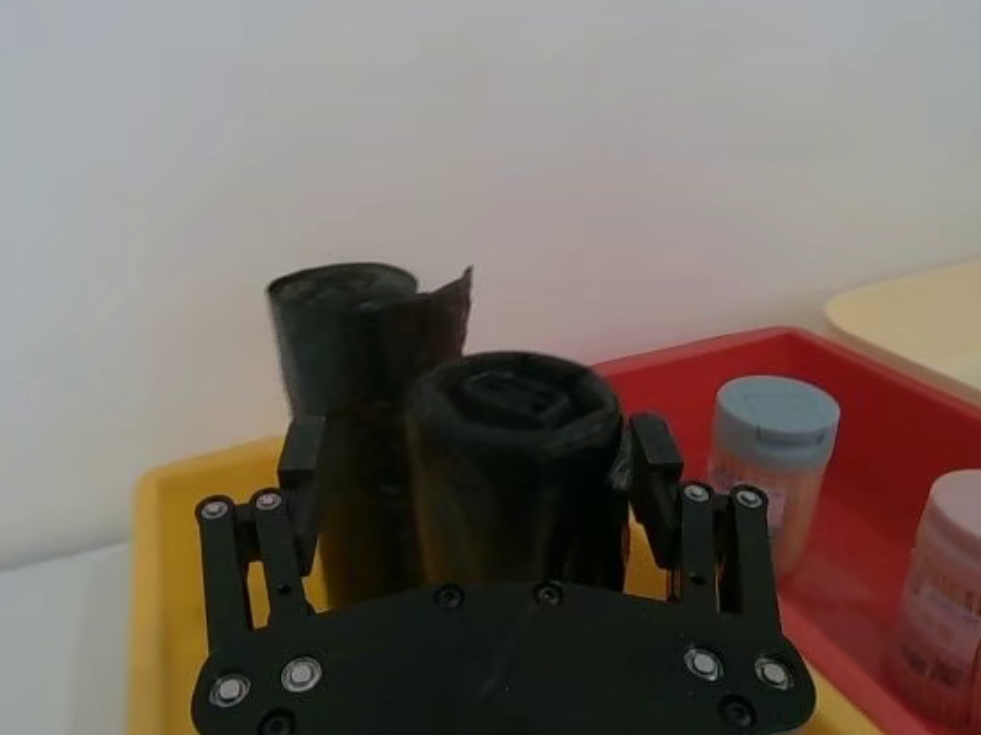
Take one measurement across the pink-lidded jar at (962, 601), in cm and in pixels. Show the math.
Physical size ~ 8.9 cm
Endpoints: (962, 470), (962, 725)
Apparent size = 725 - 470 = 255 px
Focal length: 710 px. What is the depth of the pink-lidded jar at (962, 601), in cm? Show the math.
Depth = focal length * physical size / apparent size = 710 * 8.9 / 255 = 24.8 cm
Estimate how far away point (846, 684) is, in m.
0.192
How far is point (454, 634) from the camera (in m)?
0.105
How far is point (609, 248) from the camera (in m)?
0.416
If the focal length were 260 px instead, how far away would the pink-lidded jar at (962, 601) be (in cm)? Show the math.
Depth = focal length * physical size / apparent size = 260 * 8.9 / 255 = 9.1 cm
